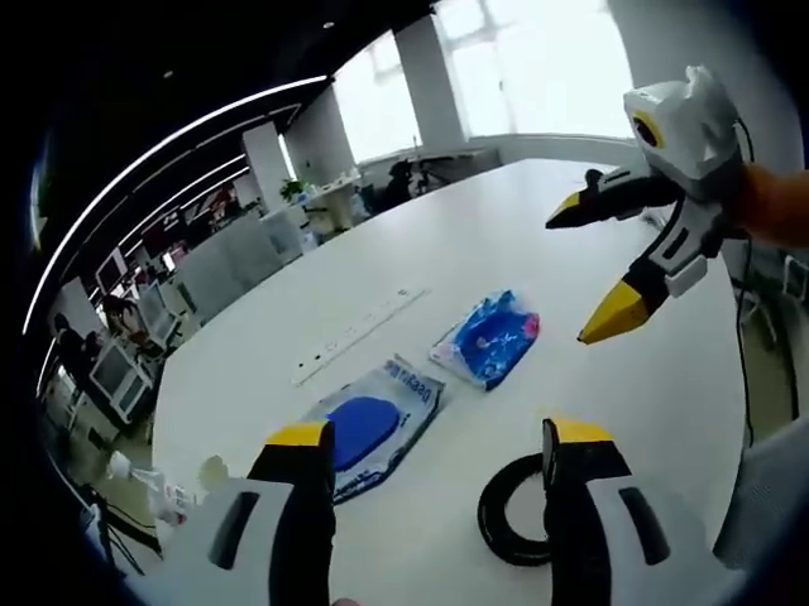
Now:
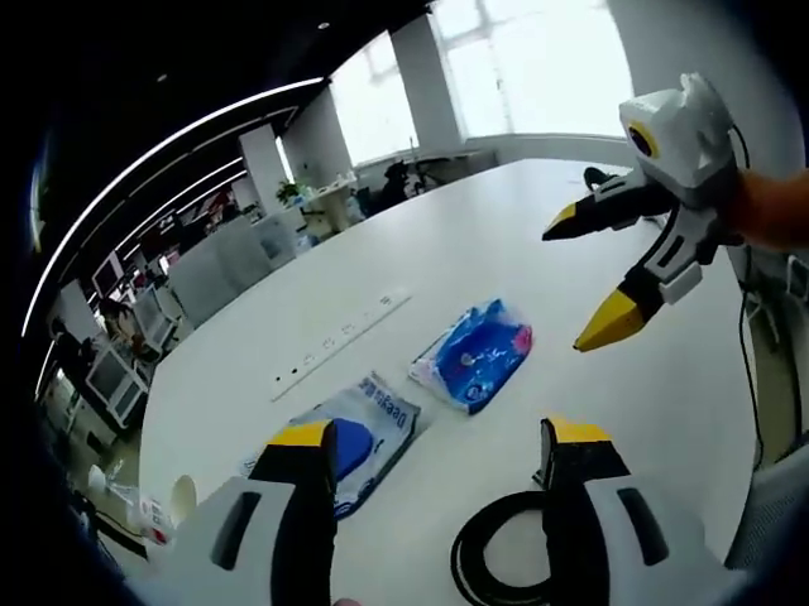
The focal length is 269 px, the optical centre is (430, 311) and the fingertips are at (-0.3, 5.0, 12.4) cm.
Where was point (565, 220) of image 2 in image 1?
[569, 208]
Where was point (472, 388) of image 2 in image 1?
[488, 367]
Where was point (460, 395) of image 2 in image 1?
[479, 373]
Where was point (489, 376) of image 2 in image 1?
[503, 357]
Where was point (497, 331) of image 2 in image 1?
[508, 319]
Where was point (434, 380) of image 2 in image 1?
[455, 360]
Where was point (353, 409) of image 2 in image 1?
[379, 389]
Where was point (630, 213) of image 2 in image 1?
[634, 204]
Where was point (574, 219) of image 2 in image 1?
[578, 207]
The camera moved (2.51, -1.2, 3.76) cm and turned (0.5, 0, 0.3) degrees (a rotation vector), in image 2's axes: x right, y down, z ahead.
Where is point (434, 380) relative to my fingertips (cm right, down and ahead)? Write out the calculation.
Match in image 1: (455, 360)
Lens distortion: small
With the camera's turn undone = (455, 360) rotated by (-0.5, 0, -0.3) degrees = (455, 362)
Shift in x = 455 - 434 = 21 px
Pixels from centre = 455 - 430 = 25 px
Depth = (focal length · move right - pixels from centre · move ahead) / shift = (269 · 2.51 - 25 · 3.76) / 21 = (675.19 - 94) / 21 = 581.19 / 21 = 27.7 cm
Right of the camera ≈ 0.4 cm
Down from the camera ≈ 7.3 cm
From the fingertips = (right, down, depth) - fingertips = (0.4, 7.3, 27.7) - (-0.3, 5.0, 12.4) = (0.7, 2.3, 15.3) cm
Between the fingers? no
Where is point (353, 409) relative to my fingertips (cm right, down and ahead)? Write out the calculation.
Match in image 1: (379, 389)
Lens distortion: too large to triangulate
Depth by eye ≈ 28.4 cm
Right of the camera ≈ -8.9 cm
Down from the camera ≈ 11.3 cm
From the fingertips = (right, down, depth) - fingertips = (-8.9, 11.3, 28.4) - (-0.3, 5.0, 12.4) = (-8.6, 6.3, 16.0) cm
Between the fingers? no
